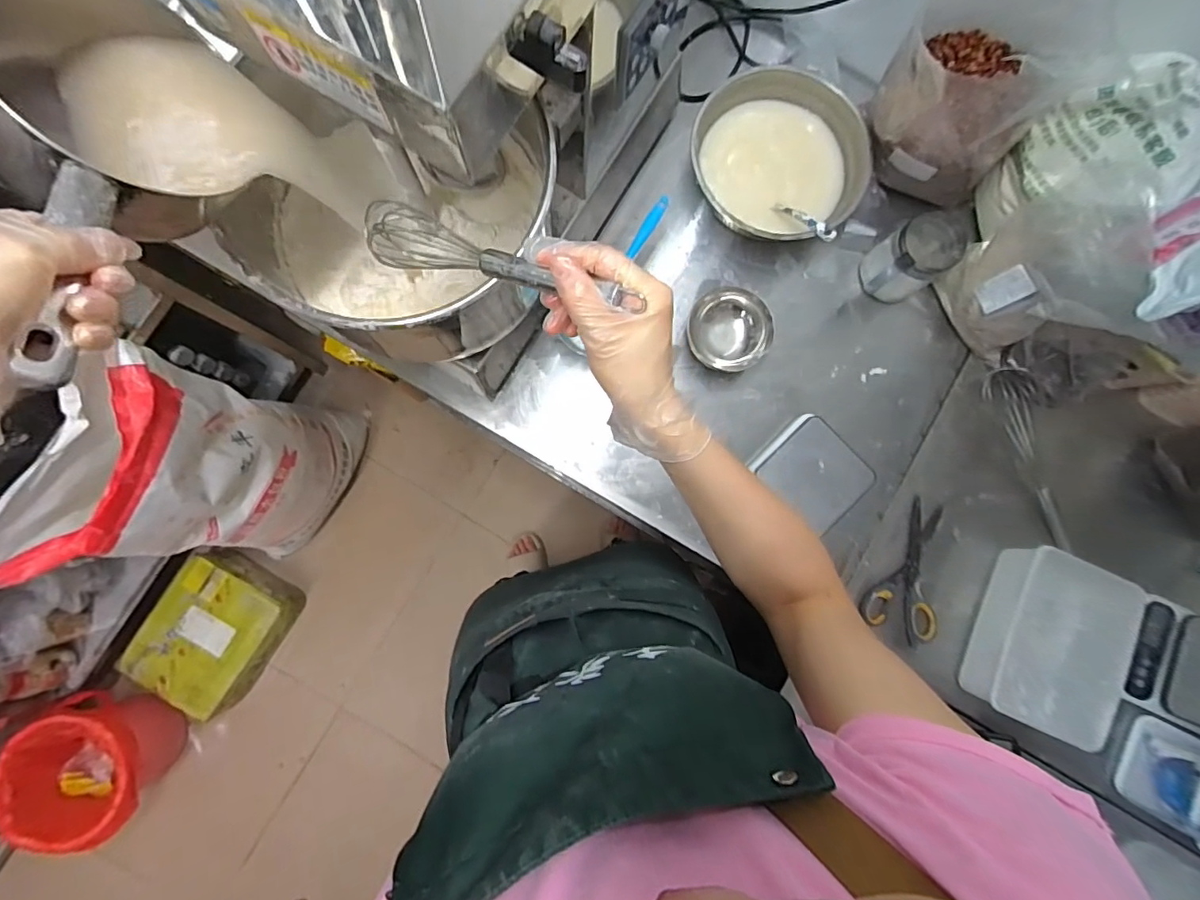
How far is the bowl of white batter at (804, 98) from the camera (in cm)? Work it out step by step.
Edges: (690, 153), (872, 153)
Actual span ≈ 25.0 cm
Span in the image = 872 - 690 = 182 px
Focal length ≈ 540 px
Depth = focal length · actual span / span in the image = 540 · 25.0 / 182 = 74.2 cm
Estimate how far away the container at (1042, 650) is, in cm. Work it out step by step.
Edges: (1086, 562), (1022, 724)
Actual span ≈ 23.0 cm
Span in the image = √((1086 - 1022)² + (724 - 562)²) = 174 px
Depth = focal length · actual span / span in the image = 540 · 23.0 / 174 = 71.4 cm
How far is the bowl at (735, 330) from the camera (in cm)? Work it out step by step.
Edges: (686, 329), (773, 329)
Actual span ≈ 11.9 cm
Span in the image = 773 - 686 = 87 px
Depth = focal length · actual span / span in the image = 540 · 11.9 / 87 = 73.9 cm
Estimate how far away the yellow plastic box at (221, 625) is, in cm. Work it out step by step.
Edges: (257, 563), (167, 702)
Actual span ≈ 42.0 cm
Span in the image = √((257 - 167)² + (702 - 563)²) = 166 px
Depth = focal length · actual span / span in the image = 540 · 42.0 / 166 = 136.6 cm
